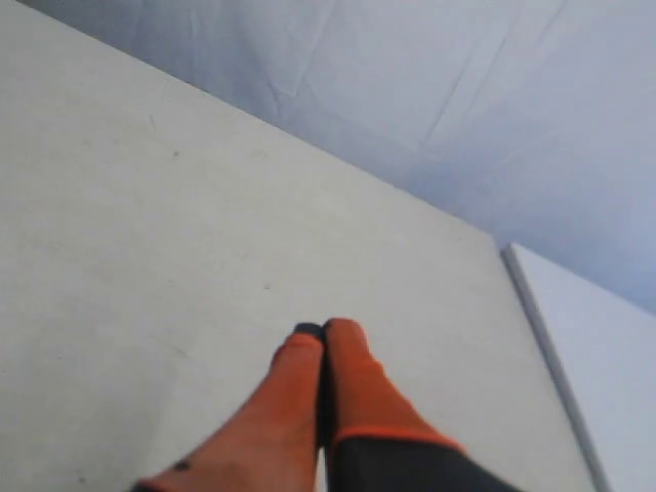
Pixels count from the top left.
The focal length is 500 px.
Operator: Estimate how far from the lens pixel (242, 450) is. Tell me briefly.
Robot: About 6.8 cm from the camera.
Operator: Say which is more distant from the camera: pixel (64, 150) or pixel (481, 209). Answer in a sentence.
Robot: Pixel (481, 209) is deeper.
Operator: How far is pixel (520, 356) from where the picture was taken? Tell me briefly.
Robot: Somewhere near 50.0 cm.
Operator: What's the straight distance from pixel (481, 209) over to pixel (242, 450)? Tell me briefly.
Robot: Close to 77.4 cm.
